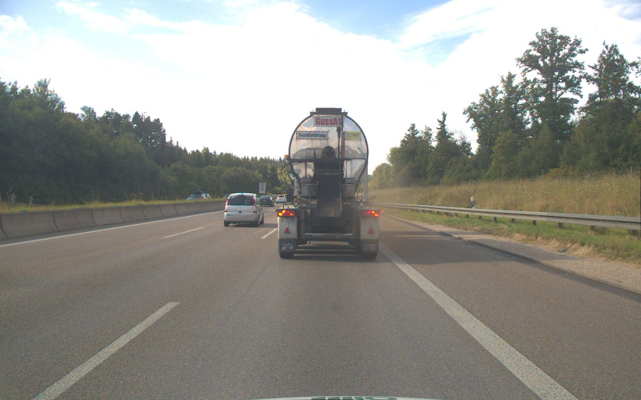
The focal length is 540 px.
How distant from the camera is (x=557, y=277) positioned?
1027 centimetres

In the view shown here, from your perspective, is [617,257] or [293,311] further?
[617,257]

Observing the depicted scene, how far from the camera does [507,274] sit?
10713 millimetres

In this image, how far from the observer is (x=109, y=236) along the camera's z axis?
64.4 feet

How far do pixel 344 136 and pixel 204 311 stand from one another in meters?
7.09

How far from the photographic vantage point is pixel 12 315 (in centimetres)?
677

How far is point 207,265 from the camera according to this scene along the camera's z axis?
11589 mm

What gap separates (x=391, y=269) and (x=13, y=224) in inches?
549

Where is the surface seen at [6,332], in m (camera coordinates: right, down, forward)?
(-3.57, 1.45, 6.03)

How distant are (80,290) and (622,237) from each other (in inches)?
503

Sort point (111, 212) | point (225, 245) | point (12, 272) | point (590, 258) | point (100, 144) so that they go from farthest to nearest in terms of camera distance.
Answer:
1. point (100, 144)
2. point (111, 212)
3. point (225, 245)
4. point (590, 258)
5. point (12, 272)

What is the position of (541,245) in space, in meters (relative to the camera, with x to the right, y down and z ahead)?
(6.58, 1.43, 16.49)

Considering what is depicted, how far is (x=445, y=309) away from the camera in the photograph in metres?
7.28

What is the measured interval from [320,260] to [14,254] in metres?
7.71

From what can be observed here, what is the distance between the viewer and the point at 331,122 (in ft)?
43.6

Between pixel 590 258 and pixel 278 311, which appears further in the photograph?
pixel 590 258

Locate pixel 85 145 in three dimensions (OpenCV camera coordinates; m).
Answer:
(-30.93, -6.30, 69.46)

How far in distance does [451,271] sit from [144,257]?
7.23m

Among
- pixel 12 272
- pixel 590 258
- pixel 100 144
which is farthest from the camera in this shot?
pixel 100 144

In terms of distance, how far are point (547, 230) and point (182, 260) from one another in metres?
11.7

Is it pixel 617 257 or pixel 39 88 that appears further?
pixel 39 88

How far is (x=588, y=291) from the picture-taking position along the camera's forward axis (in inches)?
345

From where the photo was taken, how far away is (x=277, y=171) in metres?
12.7
